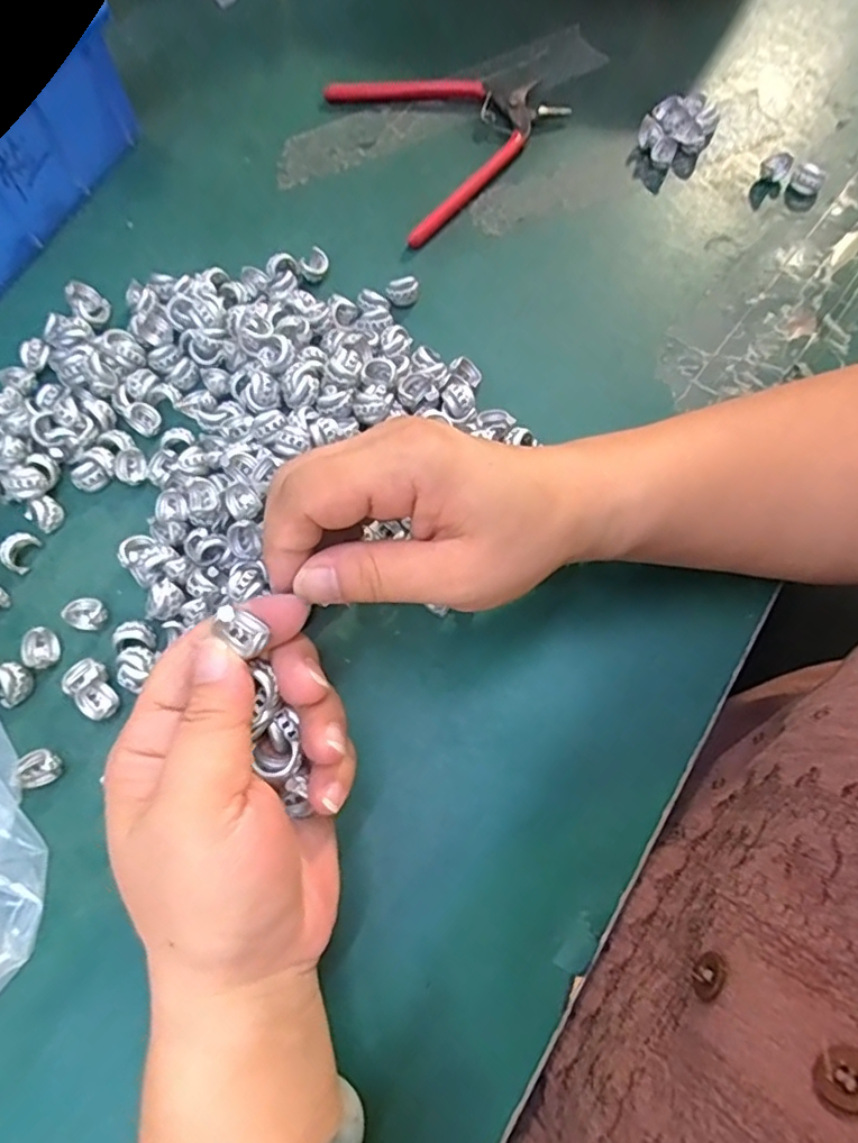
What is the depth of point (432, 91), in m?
0.39
